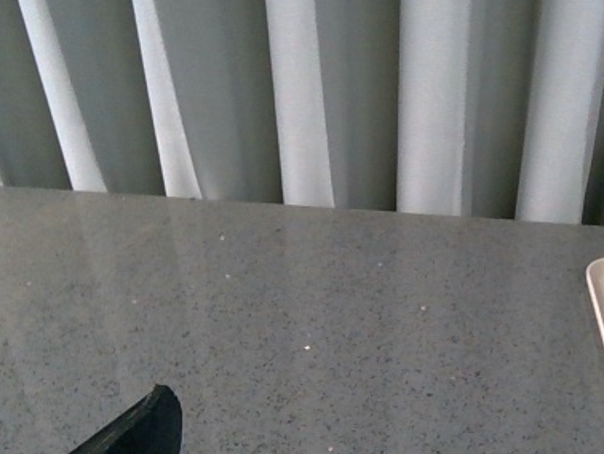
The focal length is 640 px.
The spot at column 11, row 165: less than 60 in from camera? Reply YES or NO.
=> YES.
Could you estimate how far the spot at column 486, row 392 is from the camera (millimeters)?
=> Around 439 mm.
